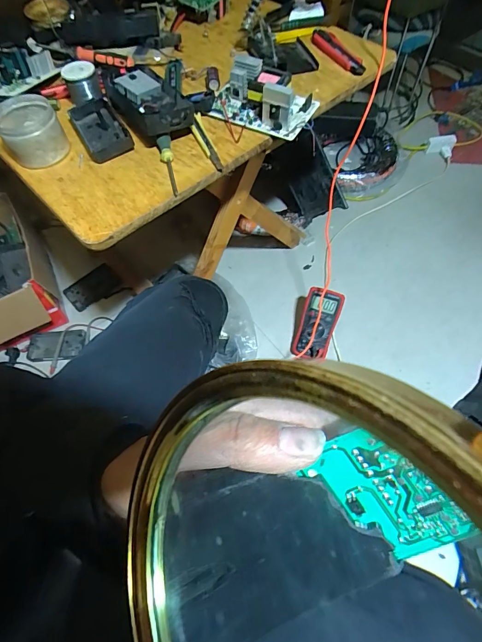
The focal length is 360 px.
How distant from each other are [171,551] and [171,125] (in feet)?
1.814

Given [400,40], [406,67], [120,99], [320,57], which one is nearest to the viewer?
[120,99]

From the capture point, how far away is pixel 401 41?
1119mm

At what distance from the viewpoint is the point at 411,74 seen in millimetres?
1403

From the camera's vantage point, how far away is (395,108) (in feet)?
4.322

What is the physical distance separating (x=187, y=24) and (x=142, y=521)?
2.971 feet

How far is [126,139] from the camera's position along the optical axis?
52.5 centimetres

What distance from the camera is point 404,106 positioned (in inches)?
53.35

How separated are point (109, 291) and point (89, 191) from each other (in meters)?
0.603

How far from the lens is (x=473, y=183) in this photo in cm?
123.5

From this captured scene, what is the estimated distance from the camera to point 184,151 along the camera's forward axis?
1.770 feet

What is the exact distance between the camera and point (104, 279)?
1.097 meters

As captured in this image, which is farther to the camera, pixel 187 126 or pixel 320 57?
pixel 320 57

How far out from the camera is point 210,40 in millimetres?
691

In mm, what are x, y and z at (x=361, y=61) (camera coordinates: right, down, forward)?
(207, -445, 615)

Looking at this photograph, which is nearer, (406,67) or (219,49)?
(219,49)

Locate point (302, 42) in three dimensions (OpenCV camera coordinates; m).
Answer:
(0.116, -0.526, 0.675)

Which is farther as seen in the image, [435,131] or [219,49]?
[435,131]

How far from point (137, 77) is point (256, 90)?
189 mm

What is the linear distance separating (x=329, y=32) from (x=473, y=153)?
0.930 metres

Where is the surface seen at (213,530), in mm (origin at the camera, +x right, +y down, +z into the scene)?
(-6, 49, 83)

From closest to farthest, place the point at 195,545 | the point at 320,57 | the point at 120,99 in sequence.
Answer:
1. the point at 195,545
2. the point at 120,99
3. the point at 320,57

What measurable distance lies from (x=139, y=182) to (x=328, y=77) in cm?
38.6
